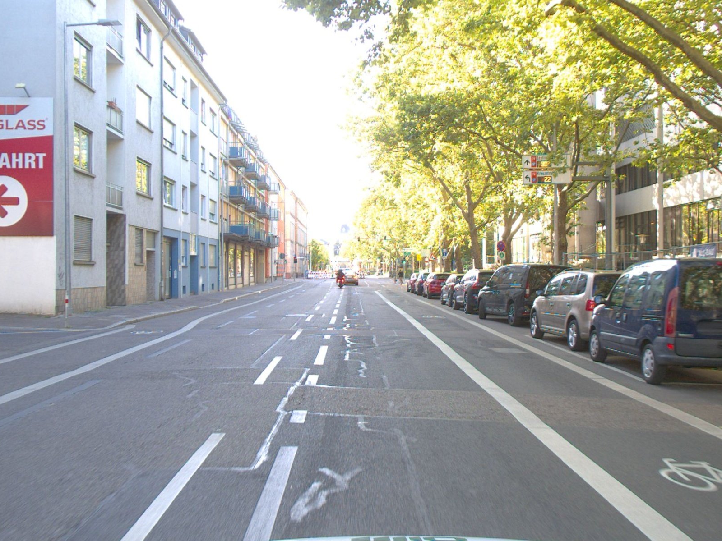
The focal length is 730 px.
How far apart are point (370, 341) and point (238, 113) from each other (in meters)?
45.8

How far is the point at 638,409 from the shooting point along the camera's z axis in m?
8.09

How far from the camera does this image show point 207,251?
45.3m

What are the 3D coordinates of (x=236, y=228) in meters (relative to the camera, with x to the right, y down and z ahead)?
(-9.16, -2.97, 53.96)

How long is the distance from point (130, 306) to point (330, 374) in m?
19.7

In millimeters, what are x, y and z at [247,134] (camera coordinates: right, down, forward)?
(-9886, -11281, 63265)

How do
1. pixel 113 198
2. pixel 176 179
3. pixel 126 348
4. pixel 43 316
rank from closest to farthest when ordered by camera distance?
pixel 126 348 < pixel 43 316 < pixel 113 198 < pixel 176 179

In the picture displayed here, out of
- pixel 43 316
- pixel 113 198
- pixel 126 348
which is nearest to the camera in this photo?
pixel 126 348

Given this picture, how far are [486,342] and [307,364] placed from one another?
17.2 feet

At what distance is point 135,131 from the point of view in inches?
1192

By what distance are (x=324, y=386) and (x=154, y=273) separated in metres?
26.5

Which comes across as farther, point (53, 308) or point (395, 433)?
point (53, 308)

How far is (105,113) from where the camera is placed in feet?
87.5

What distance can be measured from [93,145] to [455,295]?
49.7 feet

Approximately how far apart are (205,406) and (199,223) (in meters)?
36.2

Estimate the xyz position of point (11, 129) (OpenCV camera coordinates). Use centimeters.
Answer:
(-1058, -408, 2222)

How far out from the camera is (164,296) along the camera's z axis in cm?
3436

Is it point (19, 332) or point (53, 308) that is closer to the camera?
point (19, 332)

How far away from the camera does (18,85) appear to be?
2161 centimetres

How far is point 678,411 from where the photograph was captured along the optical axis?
8092 mm

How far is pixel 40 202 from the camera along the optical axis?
22.2 m

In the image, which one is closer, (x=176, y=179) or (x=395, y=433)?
(x=395, y=433)

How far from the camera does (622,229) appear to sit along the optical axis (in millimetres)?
57613
